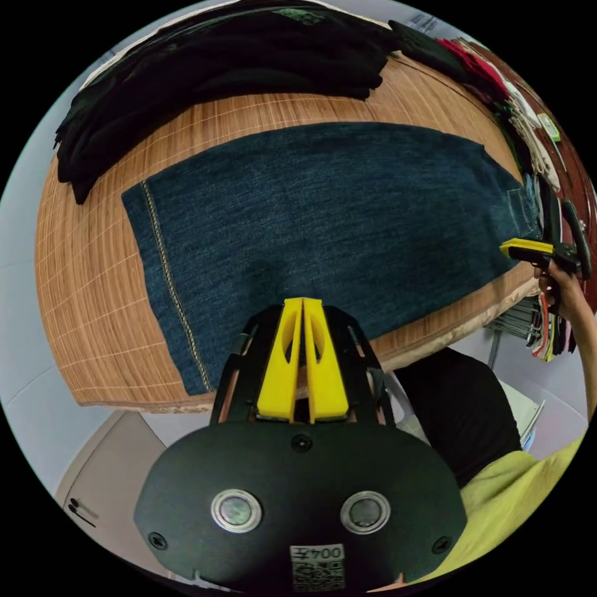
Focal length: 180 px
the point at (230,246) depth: 230 mm
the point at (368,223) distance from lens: 237 mm
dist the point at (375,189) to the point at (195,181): 268 mm
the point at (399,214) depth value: 238 mm
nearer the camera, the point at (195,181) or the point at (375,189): the point at (195,181)
